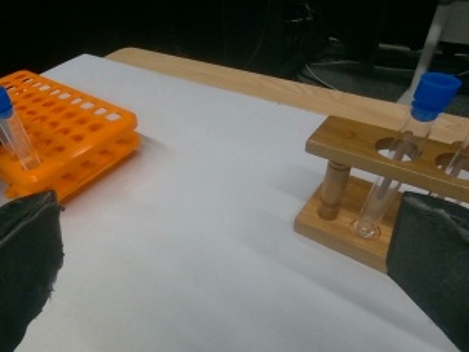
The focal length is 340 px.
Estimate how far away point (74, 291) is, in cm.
24.2
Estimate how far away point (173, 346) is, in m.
0.204
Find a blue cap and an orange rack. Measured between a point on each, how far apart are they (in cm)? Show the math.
Blue cap: at (438, 87), depth ≈ 15.4 cm
Orange rack: at (84, 136), depth ≈ 31.3 cm
Gap across the image ≈ 21.3 cm
Depth gap = 31.3 - 15.4 = 15.9 cm
Straight-line distance = √(gap across the image² + depth gap²) = √(21.3² + 15.9²) = 26.6 cm
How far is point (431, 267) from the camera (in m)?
0.070
